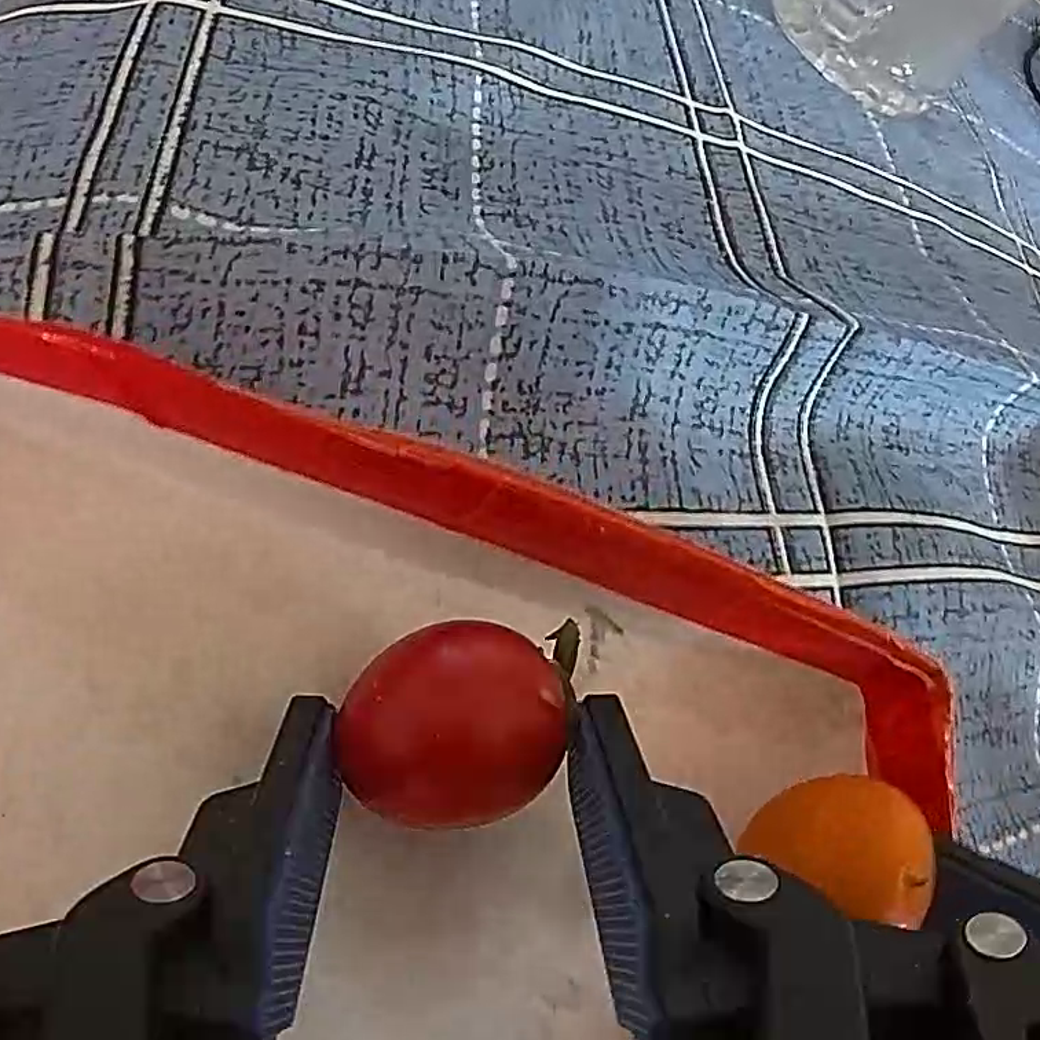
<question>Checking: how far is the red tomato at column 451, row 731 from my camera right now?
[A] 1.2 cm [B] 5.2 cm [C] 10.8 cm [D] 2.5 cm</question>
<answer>C</answer>
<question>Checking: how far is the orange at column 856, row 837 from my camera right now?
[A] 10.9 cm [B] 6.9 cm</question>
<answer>A</answer>
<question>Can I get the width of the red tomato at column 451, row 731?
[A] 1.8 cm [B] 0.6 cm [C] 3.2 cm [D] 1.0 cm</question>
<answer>C</answer>
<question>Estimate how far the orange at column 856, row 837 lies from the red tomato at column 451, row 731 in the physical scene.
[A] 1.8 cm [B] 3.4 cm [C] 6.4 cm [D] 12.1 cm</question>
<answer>C</answer>
